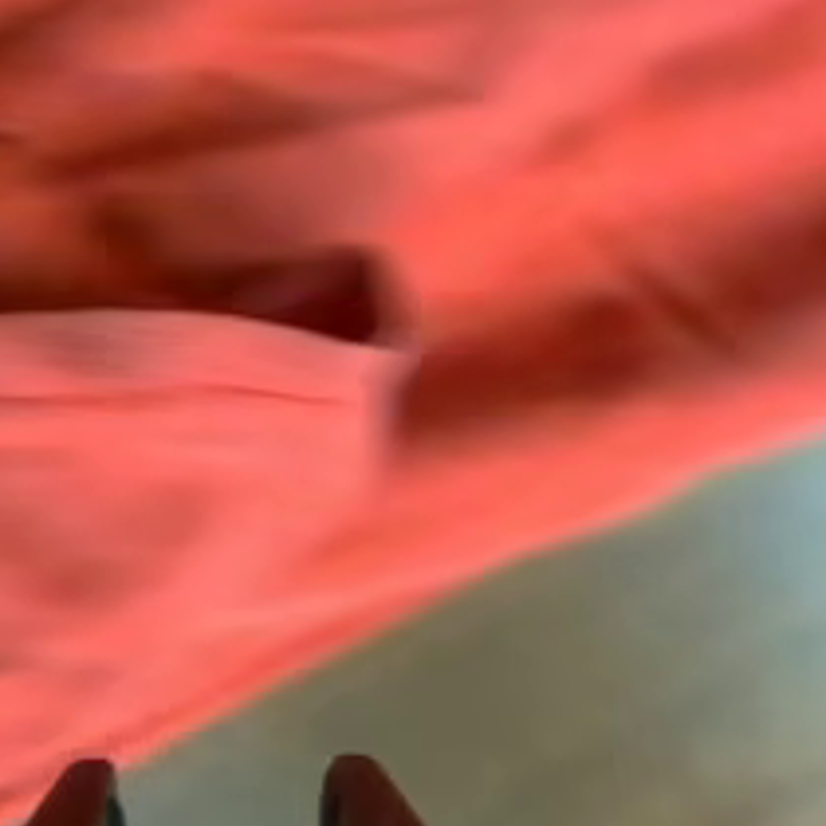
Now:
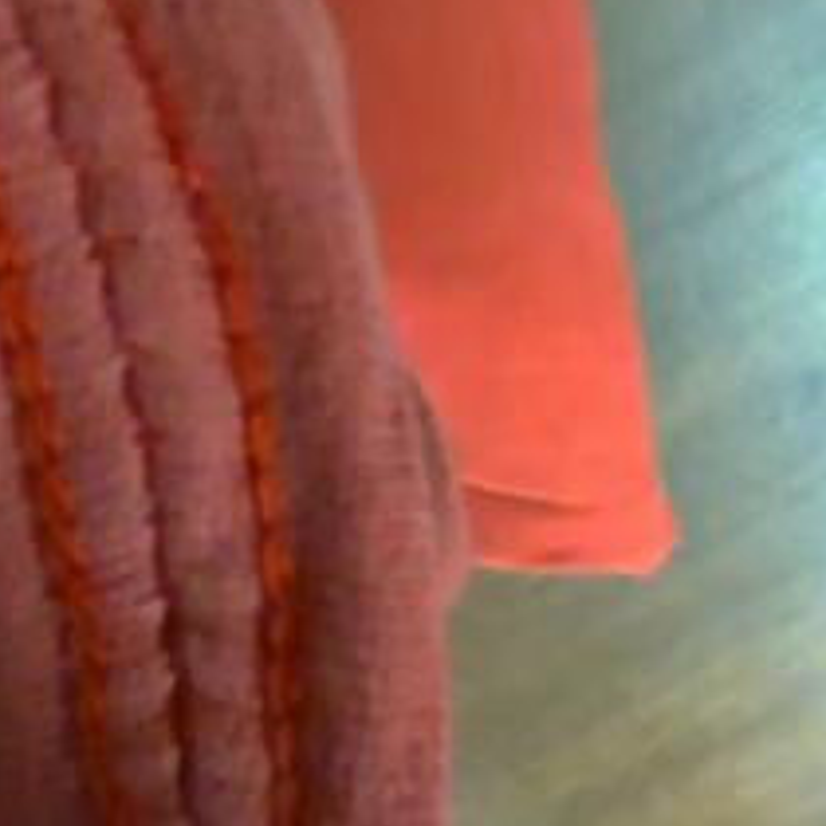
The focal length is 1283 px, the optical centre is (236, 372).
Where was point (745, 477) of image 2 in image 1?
[822, 524]
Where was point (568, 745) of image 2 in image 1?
[617, 813]
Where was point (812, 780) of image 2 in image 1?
out of view
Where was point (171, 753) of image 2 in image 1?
moved
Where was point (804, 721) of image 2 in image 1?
out of view
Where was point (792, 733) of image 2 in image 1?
out of view
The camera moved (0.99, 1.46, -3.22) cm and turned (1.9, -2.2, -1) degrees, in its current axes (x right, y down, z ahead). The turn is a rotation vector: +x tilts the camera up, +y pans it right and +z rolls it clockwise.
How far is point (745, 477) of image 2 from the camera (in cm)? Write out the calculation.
Match in image 1: (822, 524)
Lens distortion: small
Without the rotation = (822, 524) rotated by (-1.9, 2.2, 1) degrees = (882, 581)
Shift in x = 882 - 745 = 137 px
Pixels from centre = 882 - 236 = 646 px
Depth = (focal length · move right - pixels from centre · move ahead) / shift = (1283 · 0.99 - 646 · (-3.22)) / 137 = (1270.17 - (-2080.12)) / 137 = 3350.29 / 137 = 24.5 cm
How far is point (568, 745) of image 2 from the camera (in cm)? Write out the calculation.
Match in image 1: (617, 813)
Lens distortion: small
Without the rotation = (617, 813) rotated by (-1.9, 2.2, 1) degrees = (668, 874)
Shift in y = 874 - 745 = 129 px
Pixels from centre = 874 - 372 = 502 px
Depth = (focal length · move down - pixels from centre · move ahead) / shift = (1283 · 1.46 - 502 · (-3.22)) / 129 = (1873.18 - (-1616.44)) / 129 = 3489.62 / 129 = 27.1 cm
